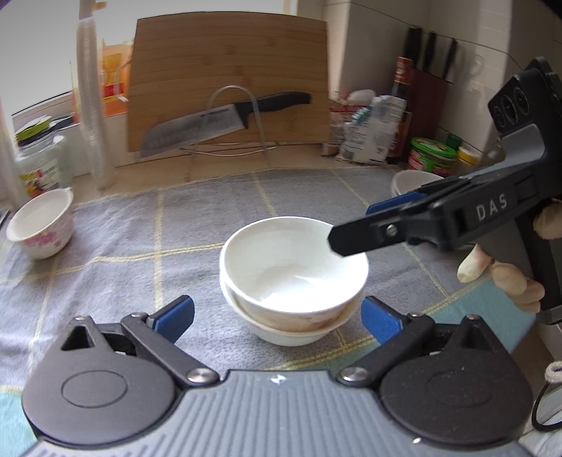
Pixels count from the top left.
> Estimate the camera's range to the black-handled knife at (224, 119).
Depth: 38.2 cm.
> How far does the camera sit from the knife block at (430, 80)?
42.9 cm or so.
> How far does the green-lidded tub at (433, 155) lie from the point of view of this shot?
It's about 43.1 cm away.
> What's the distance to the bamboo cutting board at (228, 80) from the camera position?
36.9 cm or so.
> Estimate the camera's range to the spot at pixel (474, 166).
The camera is 42.4 cm from the spot at pixel (474, 166).
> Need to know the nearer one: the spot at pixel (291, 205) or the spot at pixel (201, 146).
The spot at pixel (291, 205), I think.
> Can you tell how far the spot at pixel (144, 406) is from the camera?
The camera is 4.4 cm from the spot at pixel (144, 406).
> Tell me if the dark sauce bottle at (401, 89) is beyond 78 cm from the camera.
No
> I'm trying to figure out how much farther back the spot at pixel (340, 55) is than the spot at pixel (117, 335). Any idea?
Roughly 37.8 cm farther from the camera.
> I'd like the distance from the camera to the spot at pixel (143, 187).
38.1 cm.
